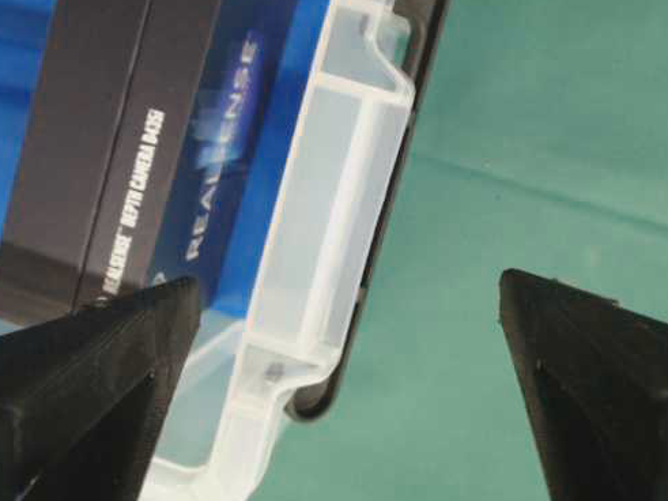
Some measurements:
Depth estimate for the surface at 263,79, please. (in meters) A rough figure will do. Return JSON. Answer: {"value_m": 0.34}
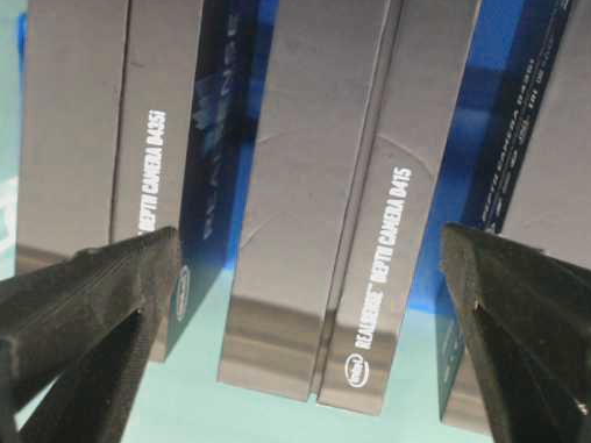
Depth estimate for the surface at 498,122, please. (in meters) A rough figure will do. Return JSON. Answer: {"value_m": 0.28}
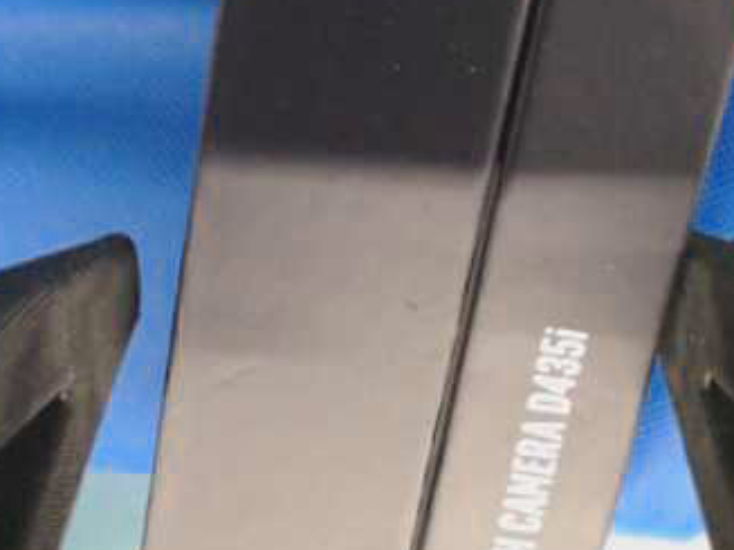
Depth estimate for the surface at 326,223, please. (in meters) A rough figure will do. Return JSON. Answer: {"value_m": 0.15}
